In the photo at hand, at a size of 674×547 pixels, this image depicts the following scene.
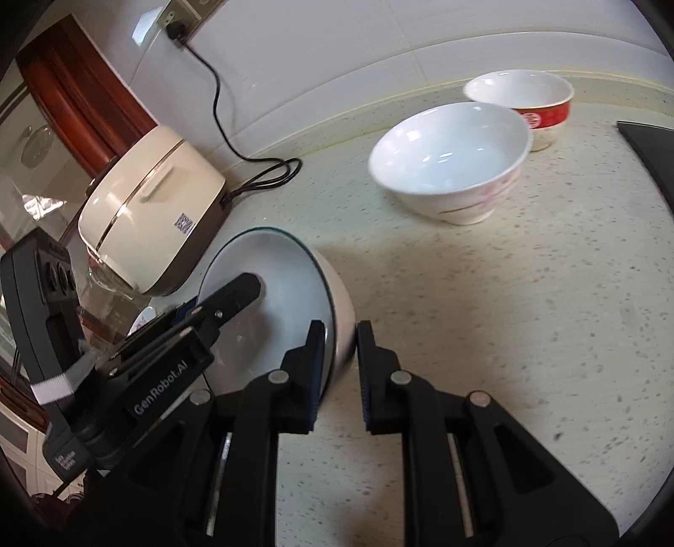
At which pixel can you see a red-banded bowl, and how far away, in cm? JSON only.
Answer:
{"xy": [522, 97], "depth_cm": 16.8}

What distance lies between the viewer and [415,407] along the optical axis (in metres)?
0.062

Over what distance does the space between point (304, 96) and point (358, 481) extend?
43.8 cm

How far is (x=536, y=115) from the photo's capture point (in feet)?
0.407

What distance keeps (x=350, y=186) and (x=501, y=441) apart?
266 millimetres

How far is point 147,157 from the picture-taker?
0.288m

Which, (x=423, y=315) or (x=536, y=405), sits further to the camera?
(x=423, y=315)

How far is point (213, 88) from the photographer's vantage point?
1.120 feet

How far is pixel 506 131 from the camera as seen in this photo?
0.448 ft

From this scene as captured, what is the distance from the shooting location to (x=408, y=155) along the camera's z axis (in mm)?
183

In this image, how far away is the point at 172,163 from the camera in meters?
0.304

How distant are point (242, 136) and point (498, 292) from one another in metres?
0.479

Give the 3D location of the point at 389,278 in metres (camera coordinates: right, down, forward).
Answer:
(0.035, 0.011, 0.179)

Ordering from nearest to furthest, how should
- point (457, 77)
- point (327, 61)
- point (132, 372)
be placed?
point (132, 372) < point (457, 77) < point (327, 61)

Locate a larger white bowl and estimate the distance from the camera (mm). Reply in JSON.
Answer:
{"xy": [451, 156], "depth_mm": 179}

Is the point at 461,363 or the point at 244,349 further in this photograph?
the point at 244,349

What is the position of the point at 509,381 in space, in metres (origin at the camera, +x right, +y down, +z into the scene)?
(0.086, 0.060, 0.100)

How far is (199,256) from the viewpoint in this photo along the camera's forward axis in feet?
1.264

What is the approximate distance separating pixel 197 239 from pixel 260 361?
0.295 meters
